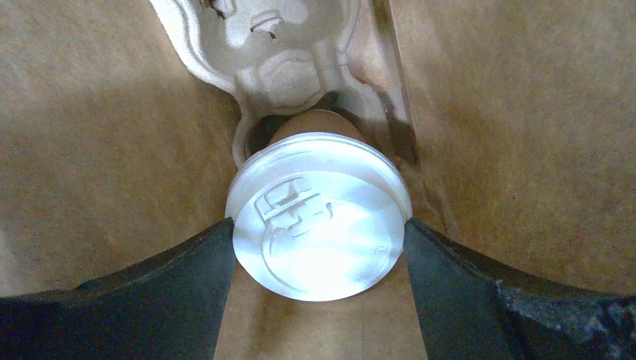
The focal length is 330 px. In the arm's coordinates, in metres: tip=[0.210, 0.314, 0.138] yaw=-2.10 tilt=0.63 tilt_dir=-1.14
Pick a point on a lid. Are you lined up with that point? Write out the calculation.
Lid: at (319, 208)
Going straight down, the gripper lands at: (319, 223)
Gap right in the picture ≈ -0.005 m
Gap up in the picture ≈ 0.014 m
Picture right, in the arm's axes = (cos(yaw), sin(yaw)) = (cos(-2.10), sin(-2.10)) = (-0.505, -0.863)
Picture up, in the arm's axes = (-sin(yaw), cos(yaw)) = (0.863, -0.505)
Move = gap right * picture right + gap up * picture up = -0.005 * (-0.505, -0.863) + 0.014 * (0.863, -0.505) = (0.015, -0.003) m
New position = tip + move = (0.210, 0.314) + (0.015, -0.003) = (0.225, 0.311) m
Distance to move = sqrt(0.015^2 + (-0.003)^2) = 0.015 m
Lined up (within 0.02 m)? 0.015 < 0.02, so yes
